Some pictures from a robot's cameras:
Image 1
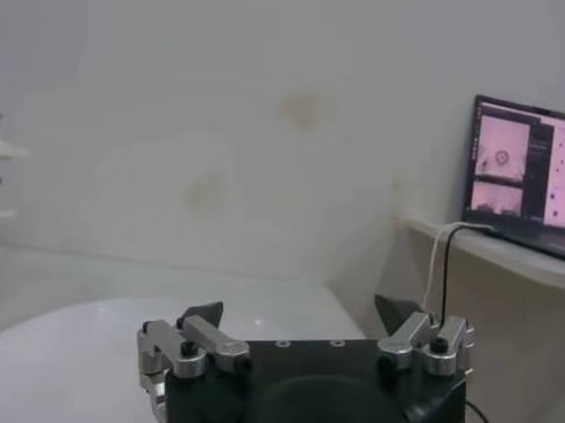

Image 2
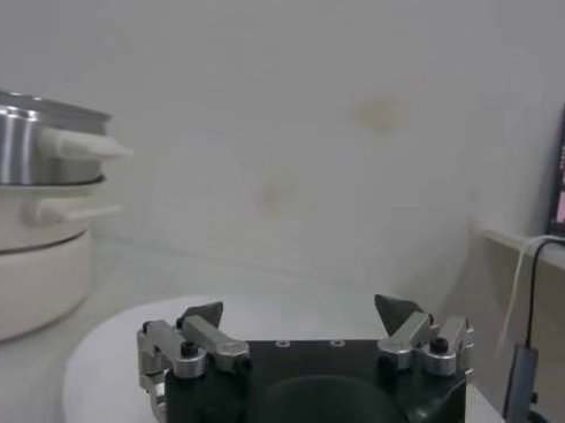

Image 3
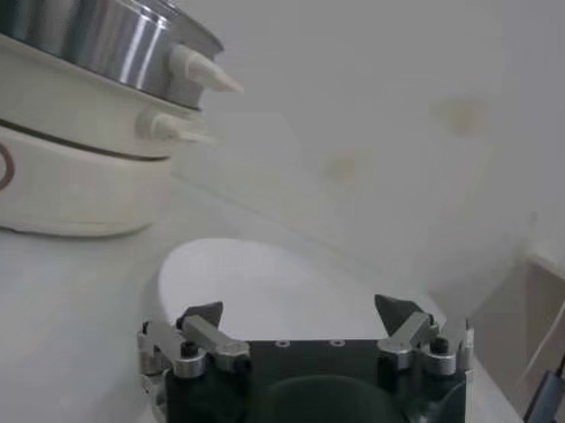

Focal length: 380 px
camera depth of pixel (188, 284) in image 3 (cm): 33.5
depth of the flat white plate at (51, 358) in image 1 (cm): 34.8
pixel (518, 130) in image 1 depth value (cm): 77.1
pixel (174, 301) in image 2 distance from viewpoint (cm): 43.8
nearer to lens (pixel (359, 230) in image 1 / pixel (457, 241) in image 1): pixel (457, 241) in image 1
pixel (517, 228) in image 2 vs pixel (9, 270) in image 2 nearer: pixel (9, 270) in image 2
